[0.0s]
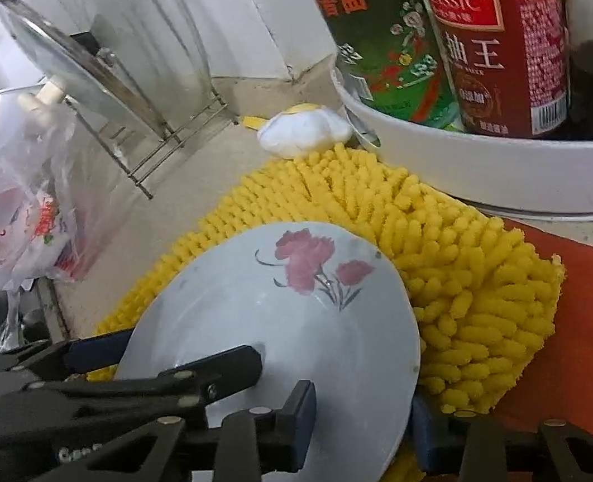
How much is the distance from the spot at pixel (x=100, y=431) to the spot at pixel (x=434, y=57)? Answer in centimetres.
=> Close to 23.7 centimetres.
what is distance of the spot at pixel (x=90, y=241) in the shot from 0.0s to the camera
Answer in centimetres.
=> Depth: 38.1 centimetres.
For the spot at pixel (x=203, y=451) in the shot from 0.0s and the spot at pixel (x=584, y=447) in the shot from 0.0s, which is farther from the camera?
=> I think the spot at pixel (x=203, y=451) in the shot from 0.0s.
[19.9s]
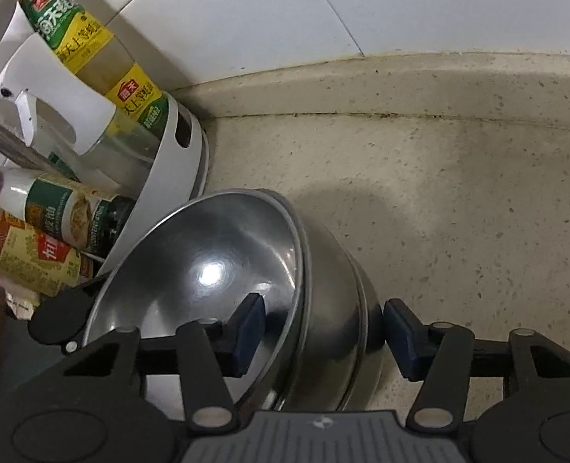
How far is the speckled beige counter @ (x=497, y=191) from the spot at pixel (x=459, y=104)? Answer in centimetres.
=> ~6.2 centimetres
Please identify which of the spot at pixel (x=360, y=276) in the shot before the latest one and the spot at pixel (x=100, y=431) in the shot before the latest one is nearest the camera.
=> The spot at pixel (x=100, y=431) in the shot before the latest one sits closer.
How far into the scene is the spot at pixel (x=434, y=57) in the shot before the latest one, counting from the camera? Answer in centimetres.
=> It's 21.4 centimetres away.
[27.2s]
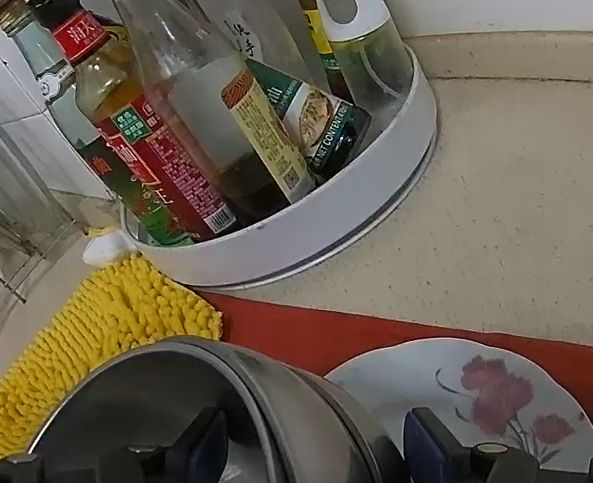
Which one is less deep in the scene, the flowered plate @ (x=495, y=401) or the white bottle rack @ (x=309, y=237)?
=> I'd say the flowered plate.
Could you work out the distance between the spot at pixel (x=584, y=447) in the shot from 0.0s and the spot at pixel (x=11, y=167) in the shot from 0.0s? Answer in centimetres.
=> It comes to 37.9 centimetres.
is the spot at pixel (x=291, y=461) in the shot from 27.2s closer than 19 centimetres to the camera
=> Yes.
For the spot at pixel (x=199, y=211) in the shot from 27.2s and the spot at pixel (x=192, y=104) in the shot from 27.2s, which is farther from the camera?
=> Probably the spot at pixel (x=199, y=211) in the shot from 27.2s.
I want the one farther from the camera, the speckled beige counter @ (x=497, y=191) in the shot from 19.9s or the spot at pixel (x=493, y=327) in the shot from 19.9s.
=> The speckled beige counter @ (x=497, y=191) in the shot from 19.9s is further.
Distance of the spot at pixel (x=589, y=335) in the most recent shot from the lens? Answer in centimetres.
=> The camera is 26.3 centimetres from the spot at pixel (x=589, y=335) in the most recent shot.
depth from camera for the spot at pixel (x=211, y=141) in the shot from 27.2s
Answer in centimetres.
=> Approximately 36.7 centimetres.
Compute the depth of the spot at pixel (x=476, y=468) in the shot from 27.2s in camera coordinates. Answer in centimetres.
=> I'd say 9.1 centimetres.
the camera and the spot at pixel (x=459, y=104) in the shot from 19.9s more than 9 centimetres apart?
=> Yes.
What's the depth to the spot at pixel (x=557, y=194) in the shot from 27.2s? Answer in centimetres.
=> Estimated at 34.4 centimetres.
